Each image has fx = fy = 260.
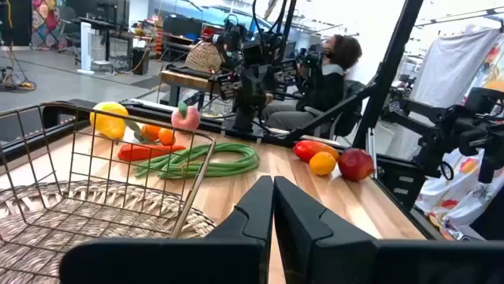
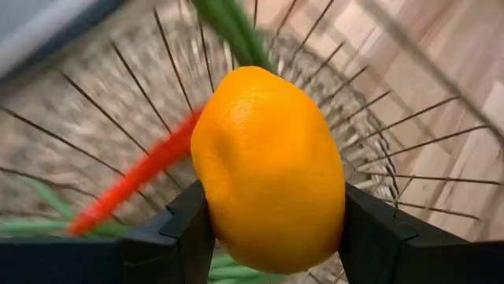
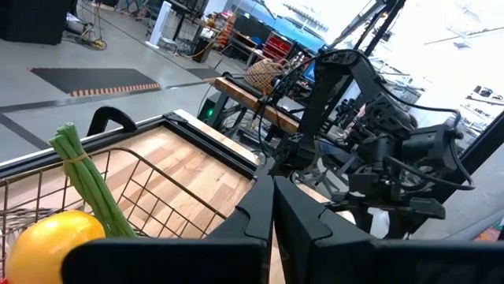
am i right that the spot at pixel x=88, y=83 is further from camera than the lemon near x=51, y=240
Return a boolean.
True
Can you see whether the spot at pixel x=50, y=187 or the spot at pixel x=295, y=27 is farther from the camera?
The spot at pixel x=295, y=27
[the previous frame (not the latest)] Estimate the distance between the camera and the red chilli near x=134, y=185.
0.23 metres
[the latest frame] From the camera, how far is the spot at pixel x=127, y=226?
0.27 metres
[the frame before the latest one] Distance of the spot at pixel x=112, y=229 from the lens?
0.22 metres
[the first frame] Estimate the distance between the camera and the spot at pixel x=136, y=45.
5.22 metres
